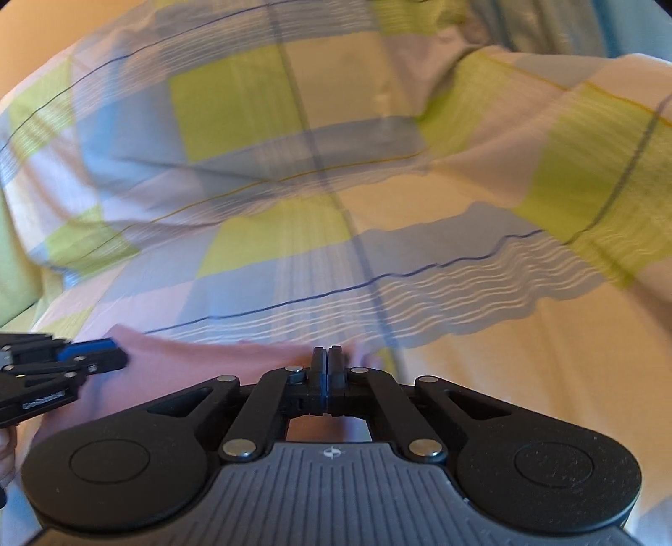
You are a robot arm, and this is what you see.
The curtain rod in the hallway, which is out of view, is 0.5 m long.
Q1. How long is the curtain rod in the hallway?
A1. The curtain rod in the hallway is 0.5 m long.

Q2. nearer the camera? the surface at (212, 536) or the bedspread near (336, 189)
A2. The surface at (212, 536).

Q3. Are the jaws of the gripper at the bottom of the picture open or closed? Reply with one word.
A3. Closed

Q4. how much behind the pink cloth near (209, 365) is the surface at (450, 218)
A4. Around 8.8 cm.

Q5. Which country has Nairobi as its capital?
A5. Kenya

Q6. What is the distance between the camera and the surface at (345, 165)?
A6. Around 44.5 cm.

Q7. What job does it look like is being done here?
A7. It looks like someone is handling or folding a piece of cloth with grippers.

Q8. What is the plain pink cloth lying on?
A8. The pink cloth is lying on a checked sheet.

